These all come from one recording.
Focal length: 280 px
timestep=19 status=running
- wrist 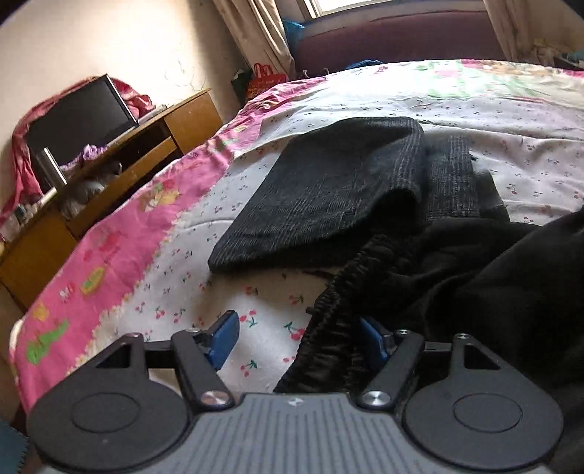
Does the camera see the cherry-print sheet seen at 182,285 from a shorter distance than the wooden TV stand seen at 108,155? Yep
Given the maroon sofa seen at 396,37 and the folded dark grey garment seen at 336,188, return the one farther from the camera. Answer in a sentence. Of the maroon sofa seen at 396,37 and the folded dark grey garment seen at 336,188, the more distant from the viewpoint is the maroon sofa.
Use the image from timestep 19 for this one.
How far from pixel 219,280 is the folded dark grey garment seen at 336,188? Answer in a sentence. The segment joining the folded dark grey garment seen at 336,188 and pixel 219,280 has a length of 14.2 centimeters.
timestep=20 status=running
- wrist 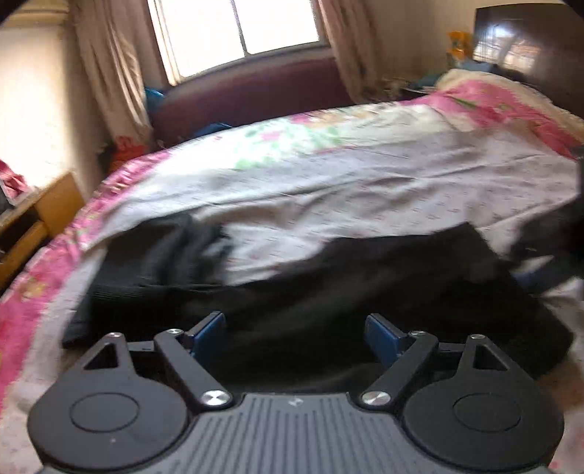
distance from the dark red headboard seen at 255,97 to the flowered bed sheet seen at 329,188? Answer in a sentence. From the dark red headboard seen at 255,97 to the flowered bed sheet seen at 329,188 it is 181.3 centimeters.
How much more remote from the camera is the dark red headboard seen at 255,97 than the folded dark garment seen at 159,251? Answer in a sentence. From the camera, the dark red headboard seen at 255,97 is more distant than the folded dark garment seen at 159,251 by 162.5 centimeters.
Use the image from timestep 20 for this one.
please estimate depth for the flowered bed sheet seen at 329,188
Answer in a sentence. As far as I can tell, the flowered bed sheet seen at 329,188 is 47.1 centimeters from the camera.
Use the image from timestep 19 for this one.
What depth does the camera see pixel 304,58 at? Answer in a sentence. The range from the camera to pixel 304,58 is 187.8 centimeters.
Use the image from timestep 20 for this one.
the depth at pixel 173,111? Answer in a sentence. Looking through the camera, pixel 173,111 is about 196.5 centimeters away.
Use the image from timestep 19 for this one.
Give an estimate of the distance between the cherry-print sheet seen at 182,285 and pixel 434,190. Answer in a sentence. A straight line from the cherry-print sheet seen at 182,285 to pixel 434,190 would be 25.5 centimeters long.
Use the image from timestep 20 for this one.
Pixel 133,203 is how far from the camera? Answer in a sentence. In camera coordinates, pixel 133,203 has a depth of 57.3 centimeters.
